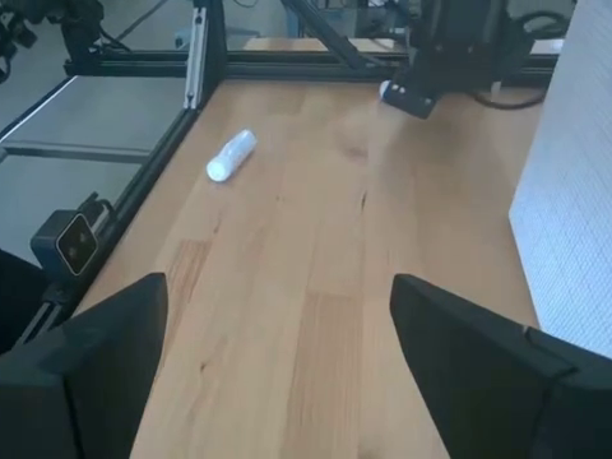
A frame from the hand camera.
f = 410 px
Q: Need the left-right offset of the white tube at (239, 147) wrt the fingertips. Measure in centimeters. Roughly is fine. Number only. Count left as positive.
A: +2
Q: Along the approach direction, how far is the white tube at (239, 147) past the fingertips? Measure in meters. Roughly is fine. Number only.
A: 0.39
